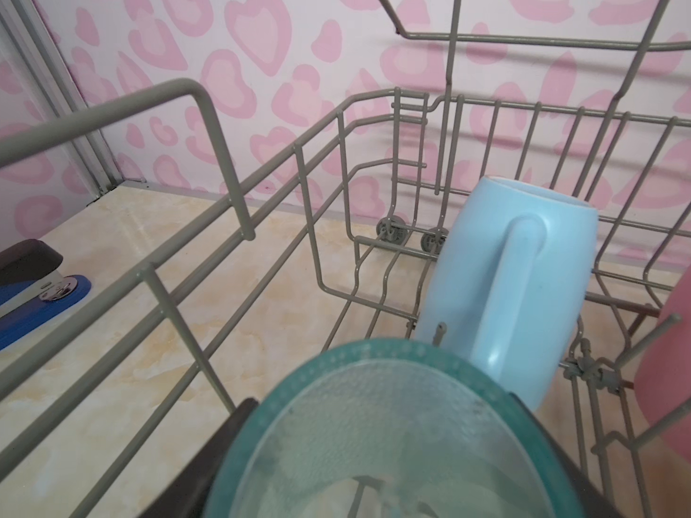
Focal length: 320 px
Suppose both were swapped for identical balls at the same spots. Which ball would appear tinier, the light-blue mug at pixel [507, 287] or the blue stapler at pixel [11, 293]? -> the blue stapler
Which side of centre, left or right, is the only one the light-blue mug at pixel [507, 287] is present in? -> right
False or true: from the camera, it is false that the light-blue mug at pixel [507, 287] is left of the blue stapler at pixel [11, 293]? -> true
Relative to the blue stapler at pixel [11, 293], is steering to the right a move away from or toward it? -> away from
